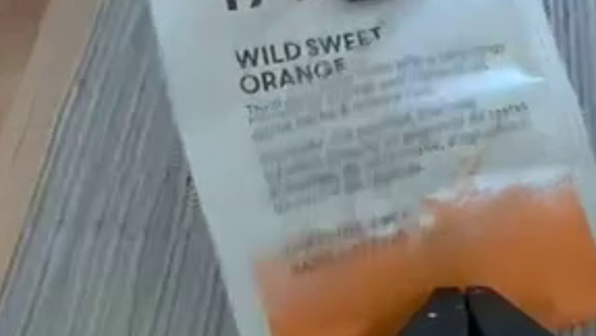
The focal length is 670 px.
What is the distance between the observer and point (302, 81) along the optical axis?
0.373 feet

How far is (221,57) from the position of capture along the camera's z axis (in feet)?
0.373

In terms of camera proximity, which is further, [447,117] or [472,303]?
[447,117]

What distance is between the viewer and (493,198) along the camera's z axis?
0.350 feet

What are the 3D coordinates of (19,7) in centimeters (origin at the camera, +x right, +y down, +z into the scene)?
(-5.0, -2.9, 13.1)

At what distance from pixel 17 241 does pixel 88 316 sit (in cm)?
1.7

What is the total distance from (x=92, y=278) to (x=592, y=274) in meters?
0.077

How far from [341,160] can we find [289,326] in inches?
1.09

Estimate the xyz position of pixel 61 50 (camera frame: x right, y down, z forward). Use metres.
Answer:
(-0.041, -0.020, 0.125)

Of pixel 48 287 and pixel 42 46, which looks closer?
pixel 48 287

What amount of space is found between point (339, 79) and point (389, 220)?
25 mm

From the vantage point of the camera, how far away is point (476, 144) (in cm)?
11.0

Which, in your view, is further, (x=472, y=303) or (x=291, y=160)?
(x=291, y=160)

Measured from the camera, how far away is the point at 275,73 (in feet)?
0.374

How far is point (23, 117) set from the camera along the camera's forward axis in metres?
0.119

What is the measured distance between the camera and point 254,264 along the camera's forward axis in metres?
0.106

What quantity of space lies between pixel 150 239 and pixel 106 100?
1.06 inches

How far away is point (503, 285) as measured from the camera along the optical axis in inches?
4.02

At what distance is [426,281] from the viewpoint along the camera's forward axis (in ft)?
0.340

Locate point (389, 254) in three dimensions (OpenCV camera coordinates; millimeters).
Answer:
(15, 14, 105)

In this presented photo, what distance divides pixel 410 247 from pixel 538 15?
48mm
